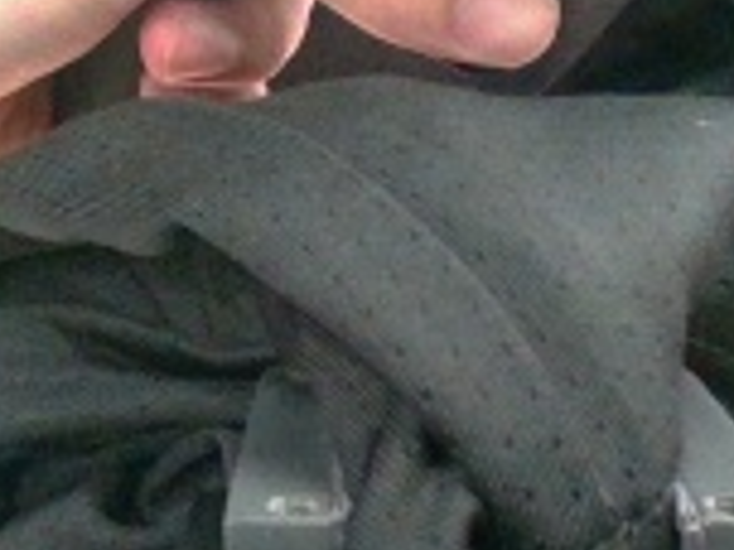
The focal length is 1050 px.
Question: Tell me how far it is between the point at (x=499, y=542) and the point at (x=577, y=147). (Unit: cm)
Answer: That's roughly 3.7cm.

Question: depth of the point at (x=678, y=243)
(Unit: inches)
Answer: Estimated at 3.6in.

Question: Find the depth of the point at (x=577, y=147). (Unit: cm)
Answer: The camera is 9.5cm from the point at (x=577, y=147).

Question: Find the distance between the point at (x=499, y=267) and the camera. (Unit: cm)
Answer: 8.5cm, roughly.

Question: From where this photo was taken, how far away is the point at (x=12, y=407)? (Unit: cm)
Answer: It's 9.0cm away.

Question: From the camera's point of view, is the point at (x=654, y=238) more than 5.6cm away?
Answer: Yes

